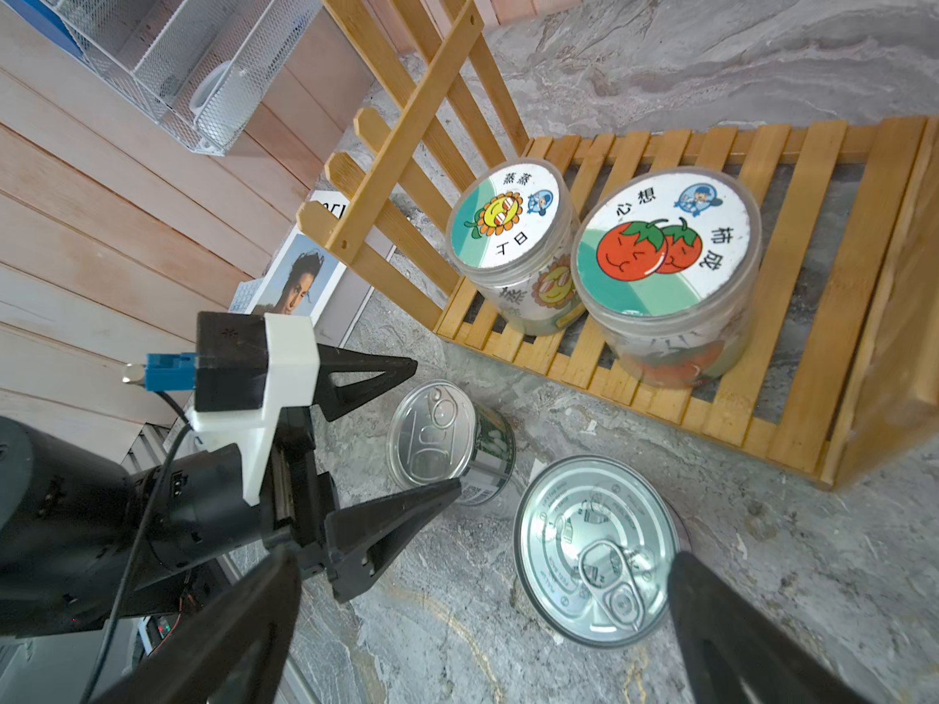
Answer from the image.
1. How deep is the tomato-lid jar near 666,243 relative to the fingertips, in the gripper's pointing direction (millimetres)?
125 mm
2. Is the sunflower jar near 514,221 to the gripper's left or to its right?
right
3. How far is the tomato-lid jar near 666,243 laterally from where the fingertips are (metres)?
0.086 m right
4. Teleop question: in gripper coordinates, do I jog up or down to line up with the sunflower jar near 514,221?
up
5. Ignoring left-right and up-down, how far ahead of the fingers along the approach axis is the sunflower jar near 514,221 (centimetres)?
18.5 cm
